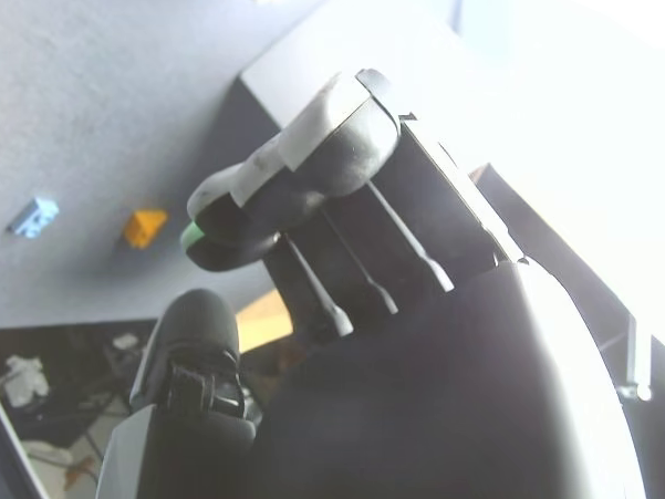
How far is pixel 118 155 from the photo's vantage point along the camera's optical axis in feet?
0.987

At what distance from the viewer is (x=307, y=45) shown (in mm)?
297

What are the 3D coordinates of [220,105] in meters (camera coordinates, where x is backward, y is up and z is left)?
(-0.324, 0.124, 0.096)

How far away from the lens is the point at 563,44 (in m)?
0.355

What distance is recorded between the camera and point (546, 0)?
0.332 meters

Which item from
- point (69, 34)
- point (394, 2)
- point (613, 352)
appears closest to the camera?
point (69, 34)

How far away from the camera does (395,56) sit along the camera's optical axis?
0.917 ft

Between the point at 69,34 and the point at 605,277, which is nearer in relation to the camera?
the point at 69,34

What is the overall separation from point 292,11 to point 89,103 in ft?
0.532

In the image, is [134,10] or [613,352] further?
[613,352]

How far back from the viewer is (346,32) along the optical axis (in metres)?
0.292

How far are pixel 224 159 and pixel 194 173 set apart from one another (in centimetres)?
3.3

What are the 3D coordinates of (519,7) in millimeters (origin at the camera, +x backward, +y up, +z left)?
(-359, 242, -187)

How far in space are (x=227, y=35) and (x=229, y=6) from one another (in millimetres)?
22

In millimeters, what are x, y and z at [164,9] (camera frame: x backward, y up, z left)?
(-230, 147, 103)

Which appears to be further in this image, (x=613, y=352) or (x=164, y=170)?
(x=613, y=352)

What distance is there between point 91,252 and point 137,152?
0.136 m

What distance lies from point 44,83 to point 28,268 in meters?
0.194

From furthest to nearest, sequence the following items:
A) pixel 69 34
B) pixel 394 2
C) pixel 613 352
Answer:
pixel 613 352
pixel 394 2
pixel 69 34

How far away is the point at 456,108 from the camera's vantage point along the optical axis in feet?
0.862

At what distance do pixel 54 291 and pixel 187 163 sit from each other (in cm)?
19.9

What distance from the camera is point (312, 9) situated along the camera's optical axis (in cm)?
29.8

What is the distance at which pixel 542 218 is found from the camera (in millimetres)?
606
